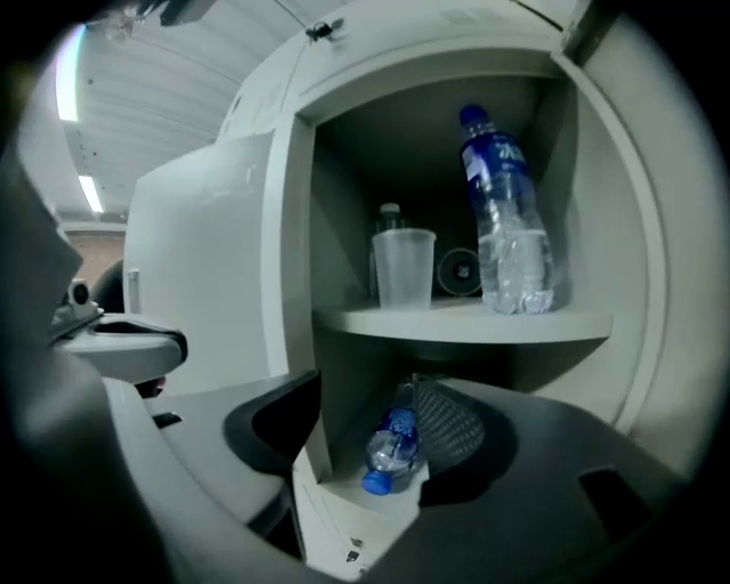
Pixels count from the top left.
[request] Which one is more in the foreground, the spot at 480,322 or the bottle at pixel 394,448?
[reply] the spot at 480,322
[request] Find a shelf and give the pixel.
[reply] 456,325
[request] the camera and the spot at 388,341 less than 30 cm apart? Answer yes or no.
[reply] no
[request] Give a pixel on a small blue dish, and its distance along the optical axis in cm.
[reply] can't see any small blue dish
